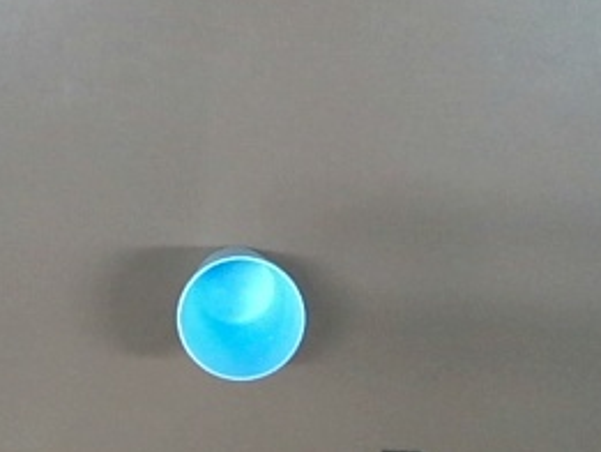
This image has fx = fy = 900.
Prompt: Estimate the camera's range to the spot at column 436, row 240.
(A) 125 cm
(B) 33 cm
(C) 64 cm
Response: (C)

Prompt: Between the spot at column 180, row 162 and the spot at column 307, row 162, what's the distance?
(A) 16 cm
(B) 9 cm
Response: (B)

Prompt: Tell me how far into the scene the spot at column 307, row 162 sits, measured from the camera.
(A) 62 cm
(B) 91 cm
Response: (A)

